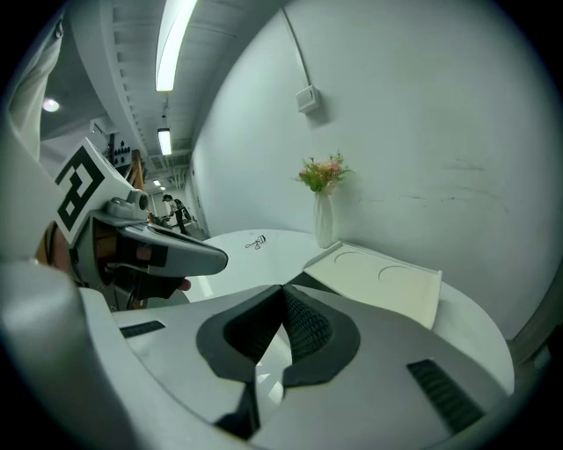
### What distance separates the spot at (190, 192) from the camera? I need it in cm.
Approximately 396.2 centimetres.

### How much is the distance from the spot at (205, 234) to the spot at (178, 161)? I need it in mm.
Just about 2551 millimetres.

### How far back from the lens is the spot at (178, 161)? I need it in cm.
I'd say 342.0 centimetres.

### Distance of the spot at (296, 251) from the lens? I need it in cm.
Its depth is about 50.4 centimetres.

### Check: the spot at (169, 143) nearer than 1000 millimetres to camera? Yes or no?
no

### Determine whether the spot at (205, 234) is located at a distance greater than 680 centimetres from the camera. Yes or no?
no

